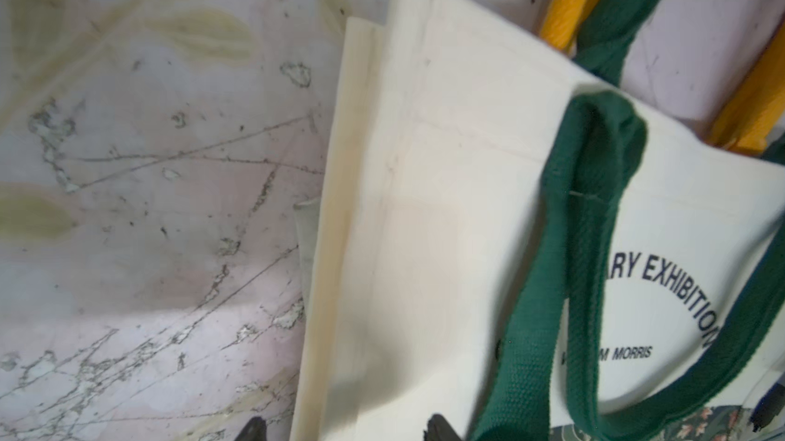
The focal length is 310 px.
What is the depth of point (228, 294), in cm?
12.4
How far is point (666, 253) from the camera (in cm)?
14.9
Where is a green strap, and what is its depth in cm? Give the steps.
Location: (608, 30)
Edges: (592, 12), (636, 34)
Span in pixels = √((636 - 592)² + (34 - 12)²) = 49 px
True span ≈ 1.6 cm
Distance from the camera = focal length × true span / span in pixels = 310 × 1.6 / 49 = 10.1 cm
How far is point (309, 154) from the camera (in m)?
0.116
